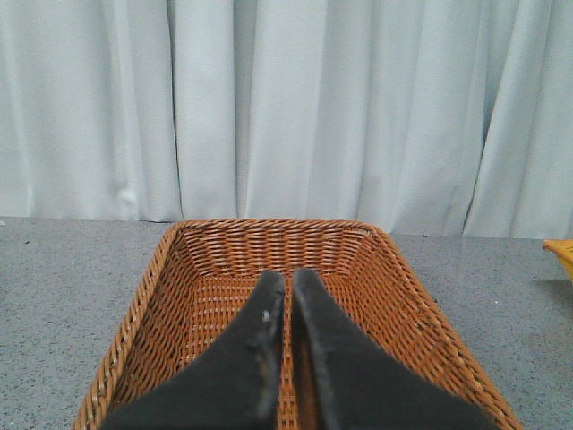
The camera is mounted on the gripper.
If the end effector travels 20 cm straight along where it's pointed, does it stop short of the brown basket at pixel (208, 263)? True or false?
True
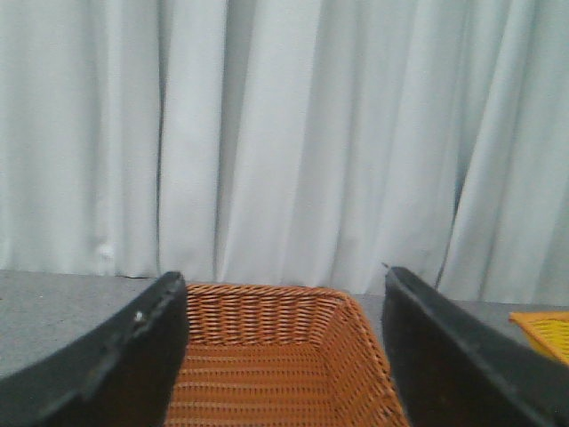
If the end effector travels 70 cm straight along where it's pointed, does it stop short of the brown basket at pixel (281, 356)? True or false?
False
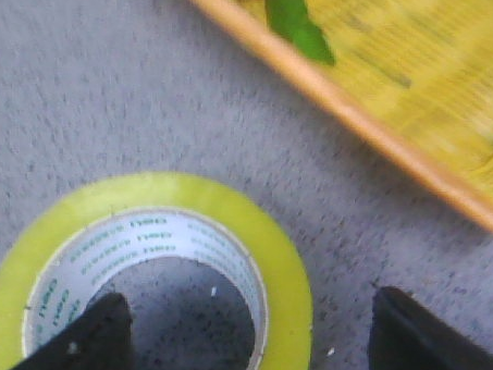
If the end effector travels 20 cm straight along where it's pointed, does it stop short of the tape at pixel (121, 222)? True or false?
False
